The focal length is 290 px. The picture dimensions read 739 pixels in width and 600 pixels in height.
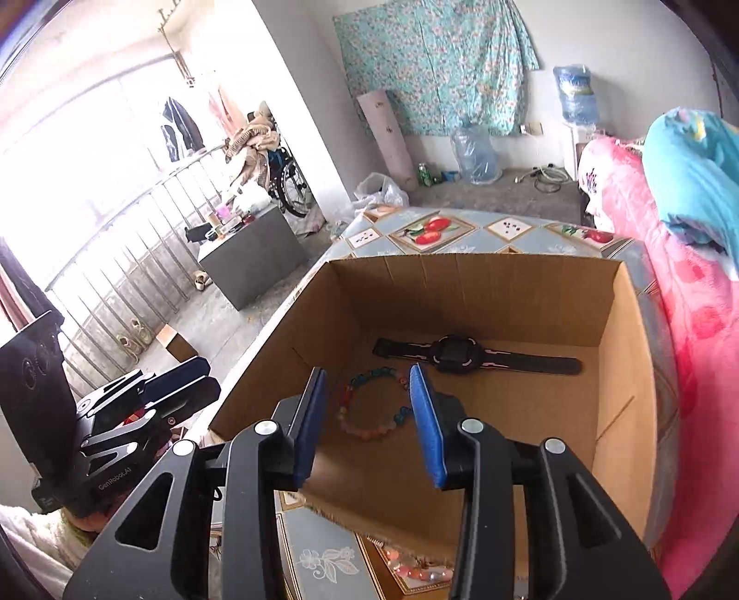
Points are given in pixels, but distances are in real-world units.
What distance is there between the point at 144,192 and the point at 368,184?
1928 mm

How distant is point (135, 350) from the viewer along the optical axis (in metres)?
1.793

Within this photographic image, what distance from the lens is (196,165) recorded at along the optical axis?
208.4cm

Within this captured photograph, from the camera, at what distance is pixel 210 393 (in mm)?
152

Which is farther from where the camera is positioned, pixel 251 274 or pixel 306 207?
pixel 306 207

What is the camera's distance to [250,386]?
0.231 meters

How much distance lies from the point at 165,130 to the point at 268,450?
2645 millimetres

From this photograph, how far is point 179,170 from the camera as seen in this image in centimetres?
195.4

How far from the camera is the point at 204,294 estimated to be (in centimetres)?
208.7

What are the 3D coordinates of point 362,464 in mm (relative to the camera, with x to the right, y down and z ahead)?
(-3, 153, 243)

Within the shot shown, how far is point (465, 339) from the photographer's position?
291 mm

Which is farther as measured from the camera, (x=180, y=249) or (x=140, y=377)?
(x=180, y=249)

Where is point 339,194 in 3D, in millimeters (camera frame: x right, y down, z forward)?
(-183, -755, 1823)

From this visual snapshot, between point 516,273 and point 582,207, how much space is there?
2.479 ft

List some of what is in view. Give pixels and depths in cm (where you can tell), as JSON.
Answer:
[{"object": "open cardboard box", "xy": [624, 393]}, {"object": "multicoloured bead bracelet", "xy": [370, 432]}, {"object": "black wristwatch", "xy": [455, 353], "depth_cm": 28.3}]

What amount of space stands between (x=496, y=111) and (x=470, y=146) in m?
0.346

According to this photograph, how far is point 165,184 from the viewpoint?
6.201ft

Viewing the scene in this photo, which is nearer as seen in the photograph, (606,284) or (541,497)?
(541,497)
